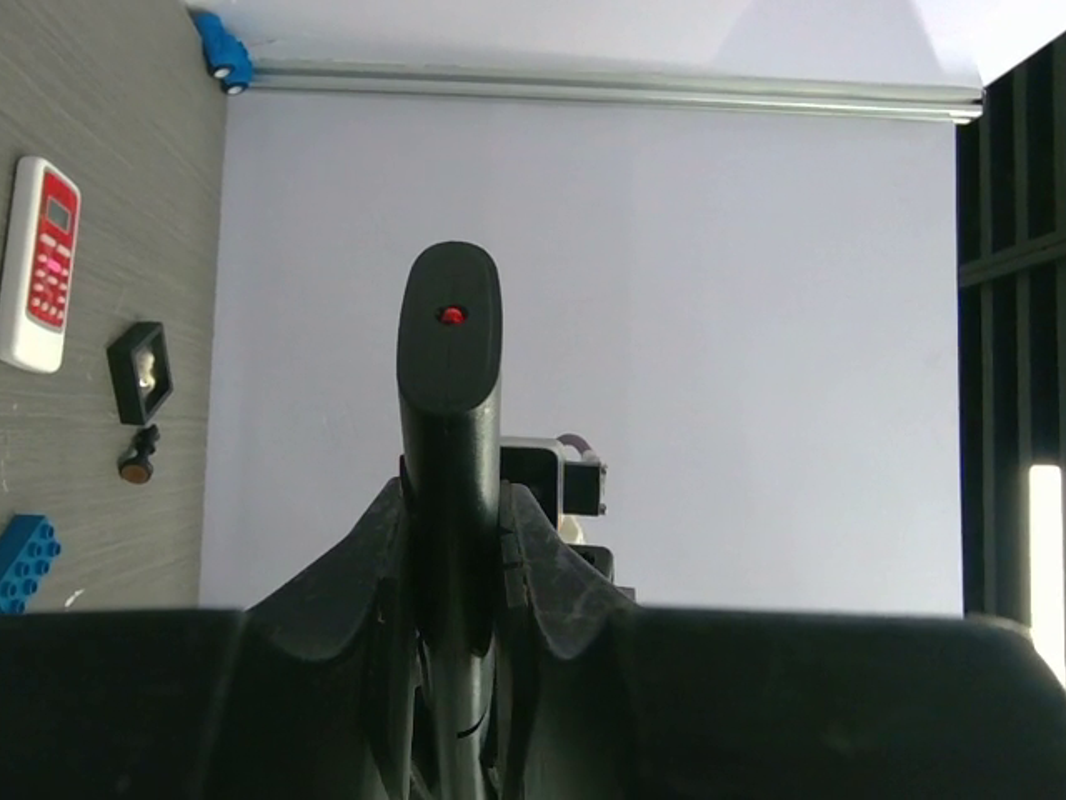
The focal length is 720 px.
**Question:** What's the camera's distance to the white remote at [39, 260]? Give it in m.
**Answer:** Depth: 0.453 m.

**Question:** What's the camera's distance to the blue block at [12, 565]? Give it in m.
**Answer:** Depth: 0.430 m.

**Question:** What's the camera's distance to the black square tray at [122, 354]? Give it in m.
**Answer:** Depth: 0.585 m.

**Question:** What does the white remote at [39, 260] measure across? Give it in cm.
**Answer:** Probably around 4.6 cm.

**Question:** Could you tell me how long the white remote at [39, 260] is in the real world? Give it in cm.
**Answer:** About 13.7 cm, I think.

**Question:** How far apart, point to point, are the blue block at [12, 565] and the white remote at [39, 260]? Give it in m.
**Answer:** About 0.190 m, straight-line.

